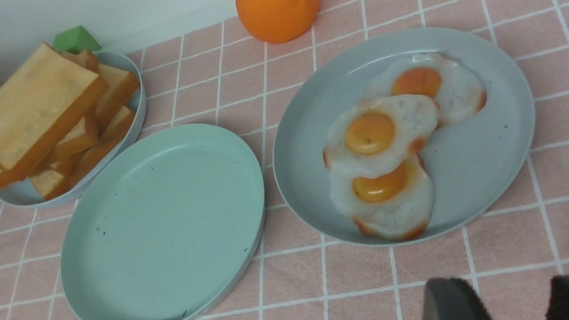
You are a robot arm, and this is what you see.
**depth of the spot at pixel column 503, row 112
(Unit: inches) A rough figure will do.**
about 16 inches

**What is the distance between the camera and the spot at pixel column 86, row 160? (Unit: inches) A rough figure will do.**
about 21 inches

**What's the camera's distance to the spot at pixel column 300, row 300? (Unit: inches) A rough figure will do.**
about 15 inches

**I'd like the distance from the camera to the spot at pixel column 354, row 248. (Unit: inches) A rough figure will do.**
about 15 inches

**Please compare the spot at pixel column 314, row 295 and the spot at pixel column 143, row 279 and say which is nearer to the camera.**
the spot at pixel column 314, row 295

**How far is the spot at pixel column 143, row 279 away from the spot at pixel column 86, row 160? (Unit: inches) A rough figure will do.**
about 6 inches

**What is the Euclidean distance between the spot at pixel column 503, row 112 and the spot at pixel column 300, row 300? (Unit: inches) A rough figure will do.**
about 8 inches

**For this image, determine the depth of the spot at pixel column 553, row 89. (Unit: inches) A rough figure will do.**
about 16 inches

